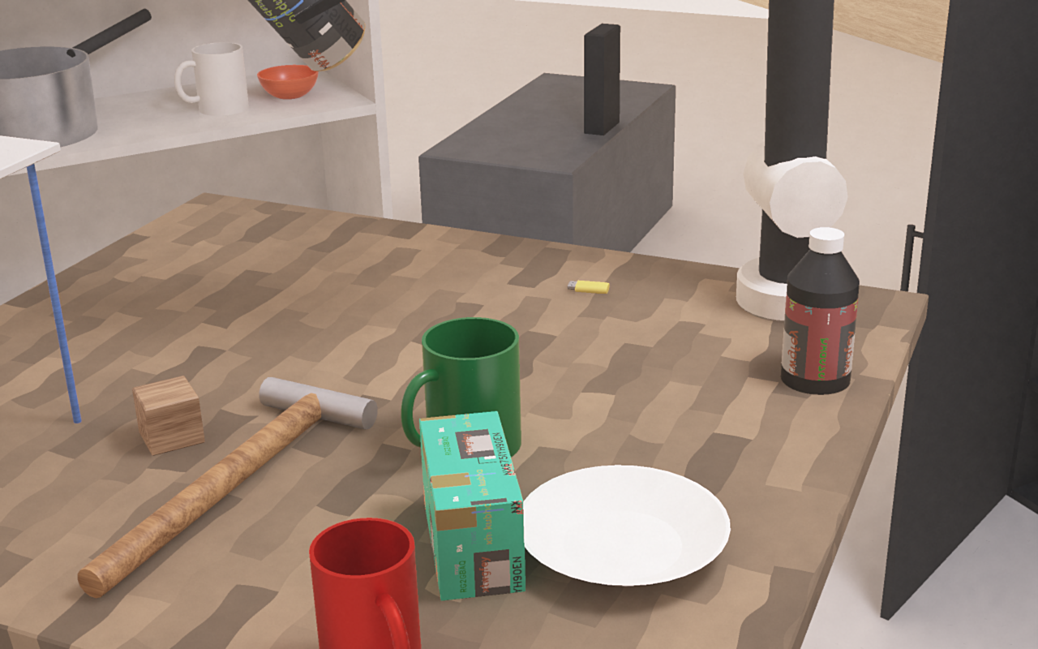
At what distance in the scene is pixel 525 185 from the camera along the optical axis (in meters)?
2.96

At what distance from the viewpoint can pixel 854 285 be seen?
1229 mm

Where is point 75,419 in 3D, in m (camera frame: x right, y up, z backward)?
(-0.401, -0.086, -1.244)

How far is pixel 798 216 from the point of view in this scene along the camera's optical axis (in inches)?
53.40

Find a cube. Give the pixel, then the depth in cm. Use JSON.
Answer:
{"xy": [169, 415], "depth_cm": 118.2}

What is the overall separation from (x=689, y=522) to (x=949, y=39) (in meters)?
0.89

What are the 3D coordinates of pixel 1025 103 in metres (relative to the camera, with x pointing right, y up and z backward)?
(0.709, 0.309, -1.922)

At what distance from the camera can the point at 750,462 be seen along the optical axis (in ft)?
3.81

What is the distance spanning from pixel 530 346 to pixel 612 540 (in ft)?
1.15

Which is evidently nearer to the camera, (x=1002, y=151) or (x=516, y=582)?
(x=516, y=582)

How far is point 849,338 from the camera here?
1249mm

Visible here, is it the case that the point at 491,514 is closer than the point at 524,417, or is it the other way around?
the point at 491,514

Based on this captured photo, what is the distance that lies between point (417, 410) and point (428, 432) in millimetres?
197

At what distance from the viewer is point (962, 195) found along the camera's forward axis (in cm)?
182.8

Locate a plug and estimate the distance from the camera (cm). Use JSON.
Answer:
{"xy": [589, 286], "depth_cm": 147.6}

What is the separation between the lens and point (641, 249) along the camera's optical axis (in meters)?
3.39

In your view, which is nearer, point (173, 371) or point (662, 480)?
point (662, 480)

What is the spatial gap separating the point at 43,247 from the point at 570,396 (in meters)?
0.48

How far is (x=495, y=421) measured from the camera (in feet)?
3.52
